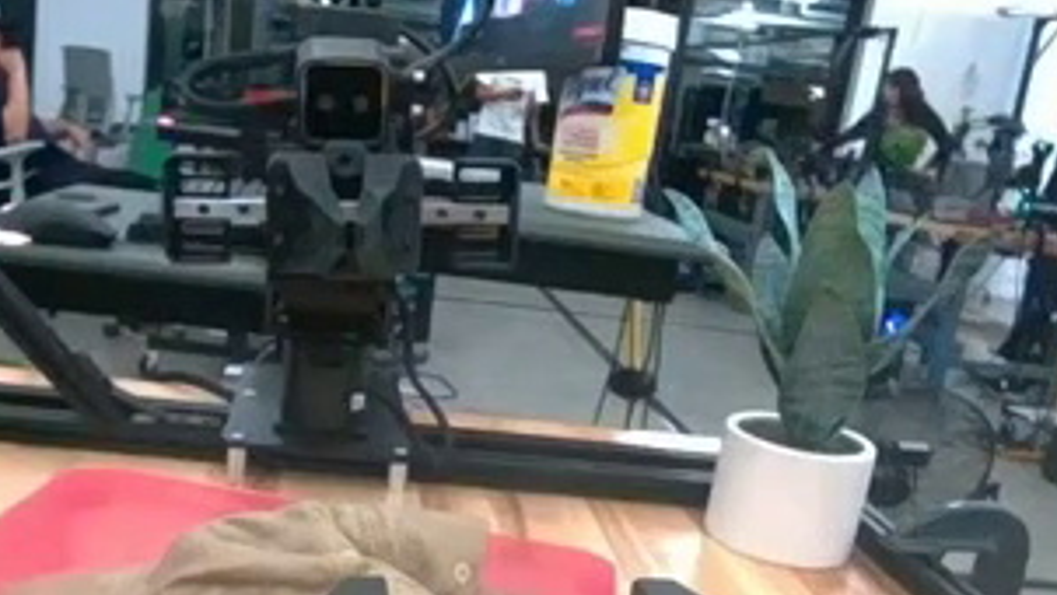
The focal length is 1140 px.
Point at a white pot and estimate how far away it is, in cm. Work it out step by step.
Location: (785, 512)
Edge pixels: (714, 475), (861, 508)
Apparent size = sqrt((861 - 714)^2 + (508 - 475)^2) = 151 px
True size ≈ 9.1 cm
Depth = focal length * true size / apparent size = 1140 * 9.1 / 151 = 68.7 cm
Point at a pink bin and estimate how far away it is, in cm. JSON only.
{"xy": [99, 519], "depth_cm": 53.4}
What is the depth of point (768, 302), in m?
0.70
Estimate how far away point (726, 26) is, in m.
5.01
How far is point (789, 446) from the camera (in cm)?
72.1
